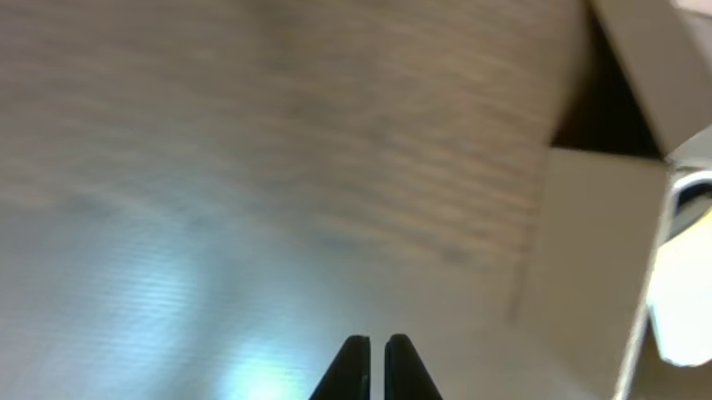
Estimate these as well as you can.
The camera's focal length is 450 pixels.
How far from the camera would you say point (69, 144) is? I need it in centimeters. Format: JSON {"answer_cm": 23.2}
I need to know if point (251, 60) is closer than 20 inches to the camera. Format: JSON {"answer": true}
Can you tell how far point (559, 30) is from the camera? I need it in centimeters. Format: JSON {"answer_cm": 28.6}
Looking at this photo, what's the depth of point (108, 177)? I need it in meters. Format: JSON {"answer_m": 0.240}
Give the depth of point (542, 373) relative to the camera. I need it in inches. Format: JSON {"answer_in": 13.7}
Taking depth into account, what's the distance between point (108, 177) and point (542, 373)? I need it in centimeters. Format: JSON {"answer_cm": 33.6}
